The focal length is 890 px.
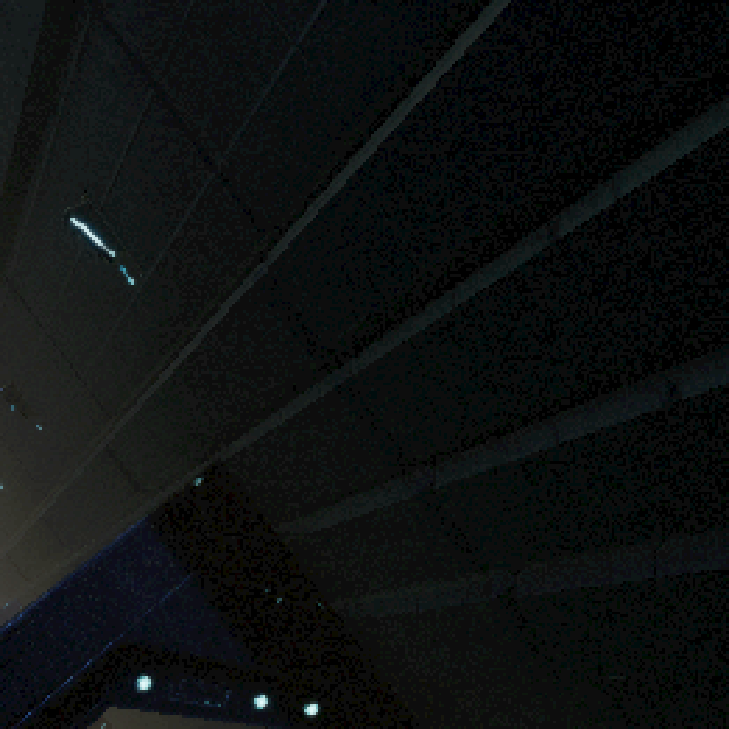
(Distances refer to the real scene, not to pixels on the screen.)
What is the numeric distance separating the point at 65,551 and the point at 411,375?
13.4m

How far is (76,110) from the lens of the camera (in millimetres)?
7710

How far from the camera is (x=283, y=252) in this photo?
6.08 meters

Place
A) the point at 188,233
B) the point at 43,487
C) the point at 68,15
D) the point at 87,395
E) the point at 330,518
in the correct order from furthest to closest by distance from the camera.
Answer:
the point at 43,487
the point at 87,395
the point at 330,518
the point at 188,233
the point at 68,15

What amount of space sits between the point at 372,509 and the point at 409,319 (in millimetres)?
2213

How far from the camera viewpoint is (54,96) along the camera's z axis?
7873mm

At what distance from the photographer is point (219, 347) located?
7.74 meters

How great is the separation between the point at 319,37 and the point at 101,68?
276cm

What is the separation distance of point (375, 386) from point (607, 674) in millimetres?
2392

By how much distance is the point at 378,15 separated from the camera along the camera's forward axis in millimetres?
4420

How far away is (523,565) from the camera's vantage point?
6.23 meters

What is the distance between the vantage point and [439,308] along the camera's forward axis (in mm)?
5217

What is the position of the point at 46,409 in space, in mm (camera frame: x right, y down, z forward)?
(-4347, 455, 13958)

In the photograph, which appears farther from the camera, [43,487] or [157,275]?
[43,487]

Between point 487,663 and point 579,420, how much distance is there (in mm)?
3158

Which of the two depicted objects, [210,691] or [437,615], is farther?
[210,691]

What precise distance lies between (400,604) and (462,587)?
1.08m

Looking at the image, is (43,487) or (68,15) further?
(43,487)

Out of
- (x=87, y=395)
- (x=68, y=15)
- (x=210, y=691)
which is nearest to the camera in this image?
(x=68, y=15)

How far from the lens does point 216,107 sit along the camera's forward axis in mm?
6086

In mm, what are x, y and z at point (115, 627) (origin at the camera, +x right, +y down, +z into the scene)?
(-1955, 2048, 8474)

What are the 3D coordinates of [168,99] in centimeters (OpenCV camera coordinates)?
(-138, -193, 649)

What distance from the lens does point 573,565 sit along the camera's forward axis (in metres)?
5.88
